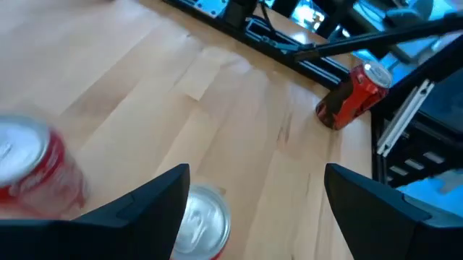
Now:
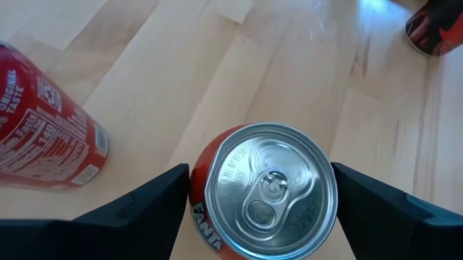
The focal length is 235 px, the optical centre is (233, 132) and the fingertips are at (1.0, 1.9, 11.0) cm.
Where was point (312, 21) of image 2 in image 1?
[251, 101]
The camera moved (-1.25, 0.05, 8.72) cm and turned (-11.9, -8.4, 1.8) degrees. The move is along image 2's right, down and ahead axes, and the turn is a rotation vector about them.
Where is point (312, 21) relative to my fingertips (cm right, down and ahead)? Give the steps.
In image 1: (251, 101)
Lens distortion: small
With the camera's turn undone = (251, 101) rotated by (11.9, 8.4, -1.8) degrees = (286, 47)
Disparity in x = 286 - 312 = -26 px
Pixels from centre = 286 - 233 = 53 px
Depth = (focal length * move right - pixels from centre * move ahead) / disparity = (235 * (-1.25) - 53 * 8.72) / (-26) = (-293.75 - 462.16) / (-26) = -755.91 / (-26) = 29.1 cm
Right of the camera: about 9.8 cm
Down from the camera: about -13.9 cm
Offset = (right, down, depth) - fingertips = (9.8, -13.9, 29.1) - (1.0, 1.9, 11.0) = (8.8, -15.8, 18.1) cm
If I closed now, would that point be between the fingertips? no
